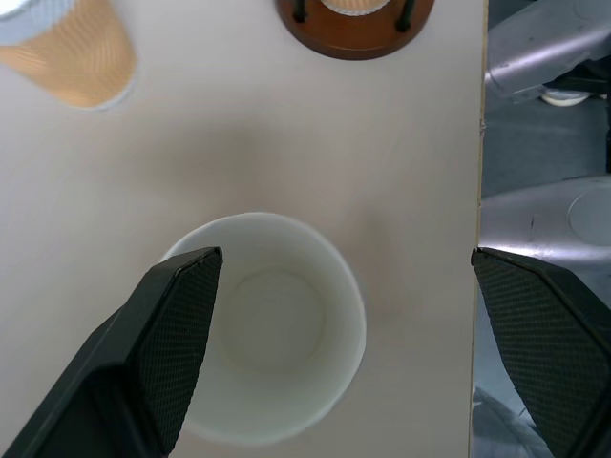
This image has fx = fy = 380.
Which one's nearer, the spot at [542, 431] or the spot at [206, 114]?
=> The spot at [542, 431]
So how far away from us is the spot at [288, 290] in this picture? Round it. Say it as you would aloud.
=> Eight inches
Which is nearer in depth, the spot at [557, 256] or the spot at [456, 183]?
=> The spot at [456, 183]
